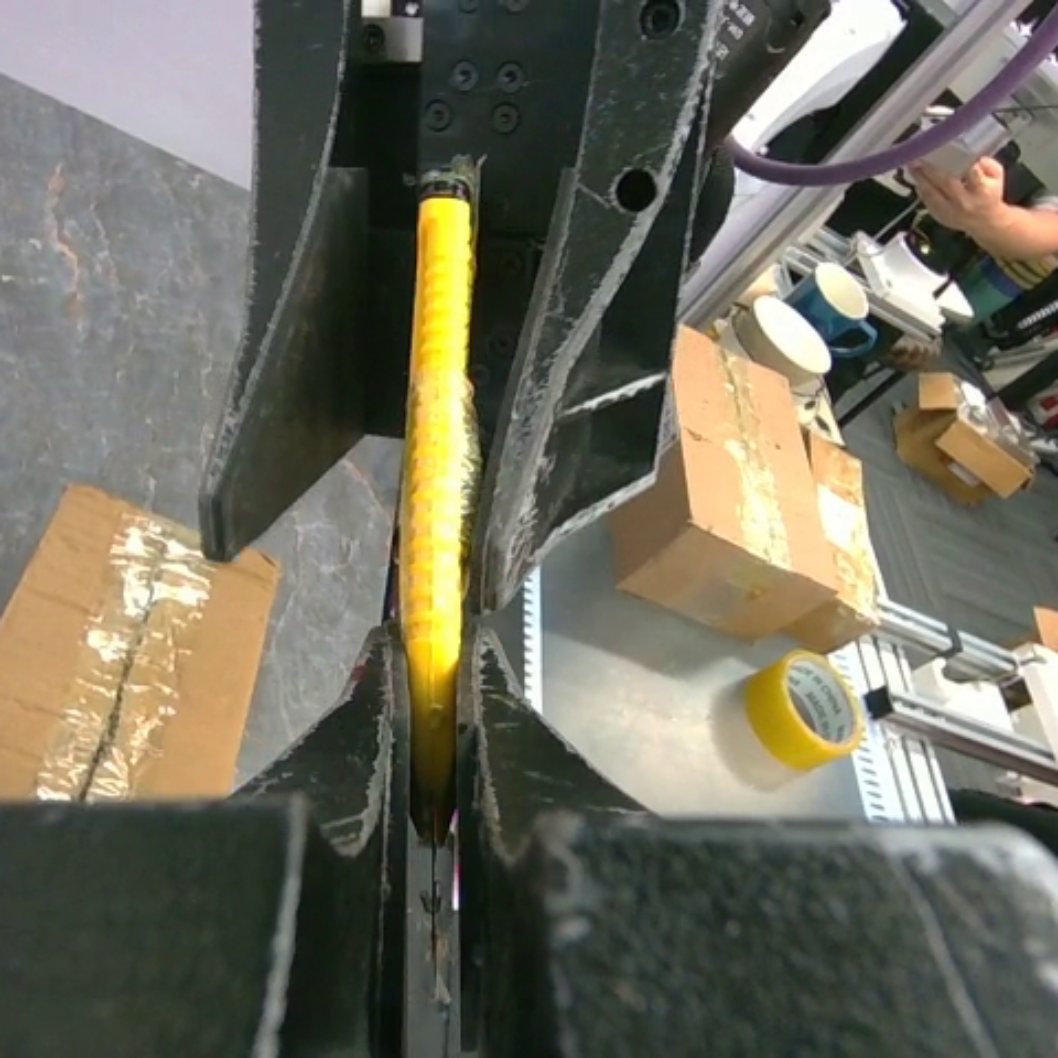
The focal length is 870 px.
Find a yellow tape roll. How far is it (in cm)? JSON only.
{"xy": [803, 710], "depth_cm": 73.8}
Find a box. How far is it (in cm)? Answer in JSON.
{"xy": [109, 693], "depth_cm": 36.5}
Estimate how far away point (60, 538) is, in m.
0.391
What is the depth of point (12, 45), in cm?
74.6
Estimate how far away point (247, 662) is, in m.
0.405
